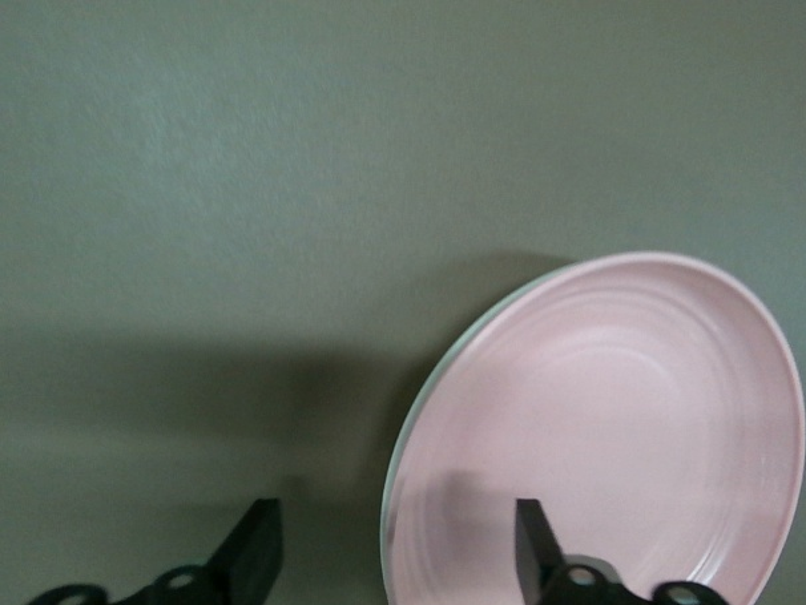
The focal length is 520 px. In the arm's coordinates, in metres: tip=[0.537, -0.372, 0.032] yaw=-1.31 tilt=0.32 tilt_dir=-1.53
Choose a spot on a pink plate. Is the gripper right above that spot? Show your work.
Pink plate: pixel (625, 392)
Where the gripper would land: (379, 484)
Offset right in the image ≈ 0.114 m
Offset up in the image ≈ 0.020 m
Image right, in the arm's axes = (cos(yaw), sin(yaw)) = (cos(-1.31), sin(-1.31)) = (0.258, -0.966)
Image up, in the arm's axes = (-sin(yaw), cos(yaw)) = (0.966, 0.258)
Move = offset right × image right + offset up × image up = 0.114 × (0.258, -0.966) + 0.020 × (0.966, 0.258) = (0.049, -0.105) m
Goal = tip + move = (0.537, -0.372) + (0.049, -0.105) = (0.586, -0.477) m
Length of the move = √(0.049² + (-0.105)²) = 0.116 m
Lined up (within 0.02 m)? 0.116 ≥ 0.02, so no
